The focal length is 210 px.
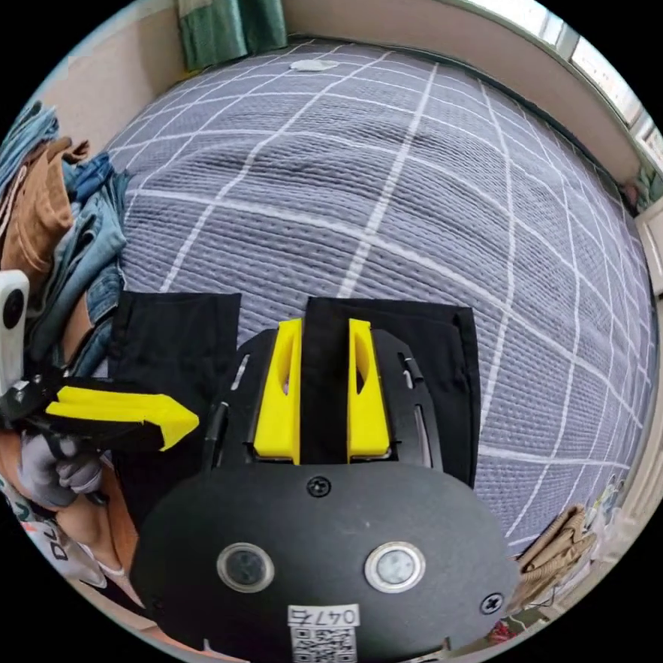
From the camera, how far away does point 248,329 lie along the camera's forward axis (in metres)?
0.171

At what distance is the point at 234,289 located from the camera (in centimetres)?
17.6

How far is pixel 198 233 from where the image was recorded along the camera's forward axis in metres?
0.184

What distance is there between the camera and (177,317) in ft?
0.556

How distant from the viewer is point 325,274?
0.179 metres

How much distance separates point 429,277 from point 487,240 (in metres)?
0.108

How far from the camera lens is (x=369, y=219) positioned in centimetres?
18.7

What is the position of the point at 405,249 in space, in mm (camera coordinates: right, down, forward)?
(70, -77, 183)

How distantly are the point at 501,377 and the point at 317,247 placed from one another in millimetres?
230

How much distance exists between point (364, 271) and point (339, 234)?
0.043 metres

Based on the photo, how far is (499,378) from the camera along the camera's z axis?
0.176m

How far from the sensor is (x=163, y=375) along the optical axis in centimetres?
15.9

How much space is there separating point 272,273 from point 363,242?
8.8 centimetres

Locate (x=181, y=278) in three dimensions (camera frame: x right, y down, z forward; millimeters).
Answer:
(-154, -52, 178)

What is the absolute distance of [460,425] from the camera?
162mm

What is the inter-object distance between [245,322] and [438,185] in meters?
0.264

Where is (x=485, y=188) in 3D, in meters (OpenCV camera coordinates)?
(0.213, -0.196, 0.201)

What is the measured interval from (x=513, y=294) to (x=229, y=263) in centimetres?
30.9
